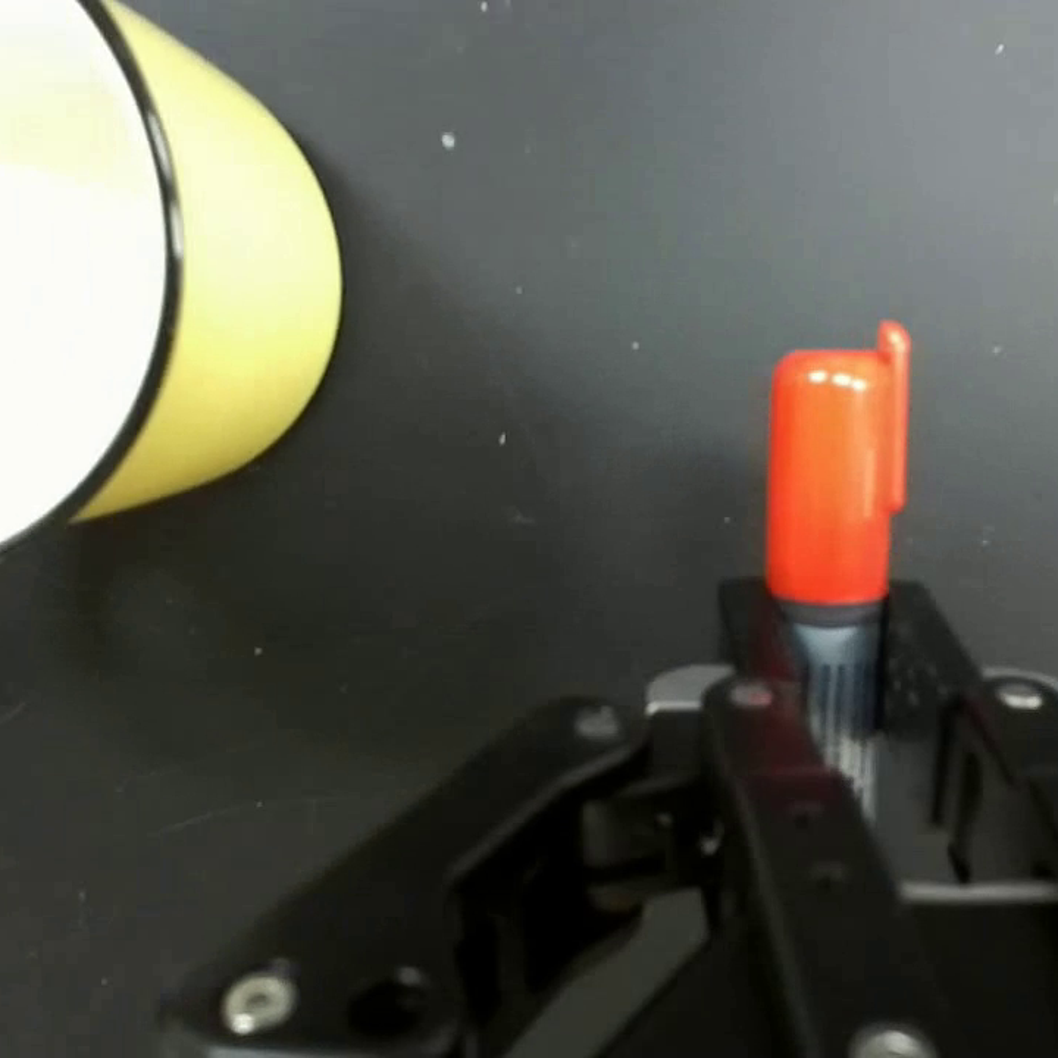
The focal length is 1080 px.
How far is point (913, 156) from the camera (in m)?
0.213
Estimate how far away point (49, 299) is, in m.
0.140
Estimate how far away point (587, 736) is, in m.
0.117
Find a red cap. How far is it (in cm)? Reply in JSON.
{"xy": [842, 387], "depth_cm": 15.8}
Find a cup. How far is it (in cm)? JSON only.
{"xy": [19, 274], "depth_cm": 14.0}
